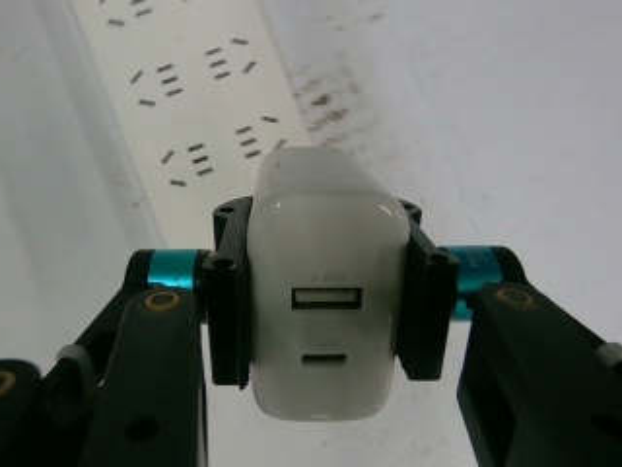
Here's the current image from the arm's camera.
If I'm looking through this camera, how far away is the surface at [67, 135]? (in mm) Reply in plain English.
From where the picture was taken, the surface at [67, 135] is about 217 mm away.
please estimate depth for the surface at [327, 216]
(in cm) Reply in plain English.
The range from the camera to the surface at [327, 216] is 8.6 cm.
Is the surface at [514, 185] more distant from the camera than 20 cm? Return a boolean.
True
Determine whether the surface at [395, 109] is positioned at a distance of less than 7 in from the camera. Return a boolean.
False
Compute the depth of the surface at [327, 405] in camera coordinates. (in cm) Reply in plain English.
In camera coordinates, the surface at [327, 405] has a depth of 9.7 cm.
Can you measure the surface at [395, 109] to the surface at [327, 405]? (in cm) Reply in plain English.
Measured point to point, the surface at [395, 109] and the surface at [327, 405] are 19.7 cm apart.
